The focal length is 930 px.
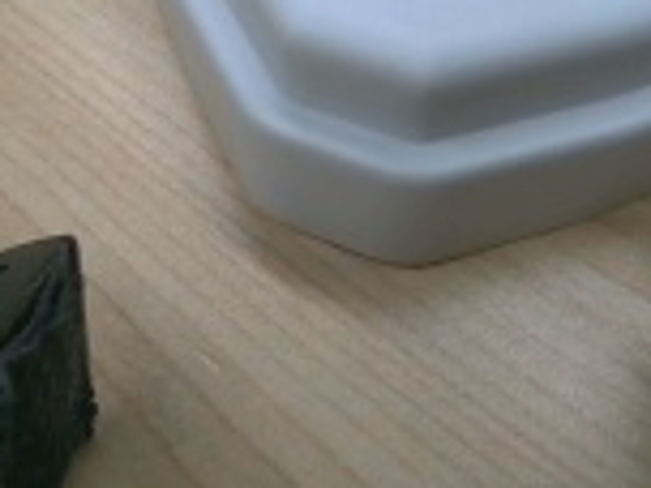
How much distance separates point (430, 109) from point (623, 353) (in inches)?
1.50

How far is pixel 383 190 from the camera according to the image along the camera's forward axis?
0.332ft

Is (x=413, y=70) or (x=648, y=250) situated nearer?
(x=413, y=70)

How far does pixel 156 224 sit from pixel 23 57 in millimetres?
34

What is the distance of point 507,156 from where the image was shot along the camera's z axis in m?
0.101

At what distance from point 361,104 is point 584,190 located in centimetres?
3.1

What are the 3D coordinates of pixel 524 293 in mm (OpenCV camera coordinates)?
(24, 6, 113)

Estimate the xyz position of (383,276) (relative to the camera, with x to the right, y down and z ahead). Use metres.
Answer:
(0.007, 0.004, 0.114)

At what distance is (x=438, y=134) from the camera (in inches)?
3.88

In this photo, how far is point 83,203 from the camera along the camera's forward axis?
11.9cm

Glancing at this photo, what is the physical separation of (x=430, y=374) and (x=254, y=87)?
3.8 centimetres

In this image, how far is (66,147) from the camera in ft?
0.402

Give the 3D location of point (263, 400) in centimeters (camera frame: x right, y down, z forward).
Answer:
(-0.7, 1.8, 10.6)

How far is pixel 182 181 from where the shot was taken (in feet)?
0.394

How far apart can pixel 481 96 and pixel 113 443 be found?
2.17 inches

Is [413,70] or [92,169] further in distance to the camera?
[92,169]

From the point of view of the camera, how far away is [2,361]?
2.79 inches

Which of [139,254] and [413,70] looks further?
[139,254]

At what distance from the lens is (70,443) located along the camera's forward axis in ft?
0.282

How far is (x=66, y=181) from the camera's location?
0.393 ft

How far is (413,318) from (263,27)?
38 mm
